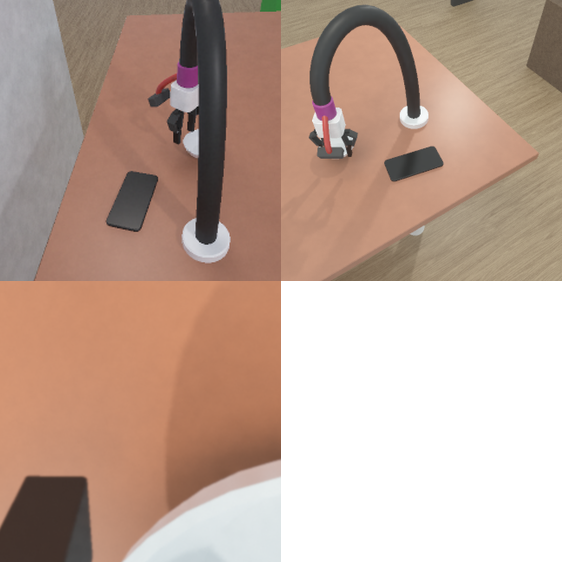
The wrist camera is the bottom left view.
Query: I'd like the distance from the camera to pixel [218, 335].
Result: approximately 12.8 centimeters
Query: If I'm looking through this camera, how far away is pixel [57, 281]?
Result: approximately 12.6 centimeters
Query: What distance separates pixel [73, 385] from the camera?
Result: approximately 13.7 centimeters
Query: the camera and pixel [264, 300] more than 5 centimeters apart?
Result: yes
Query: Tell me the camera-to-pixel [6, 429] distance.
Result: approximately 14.4 centimeters
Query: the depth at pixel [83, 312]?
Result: approximately 12.9 centimeters
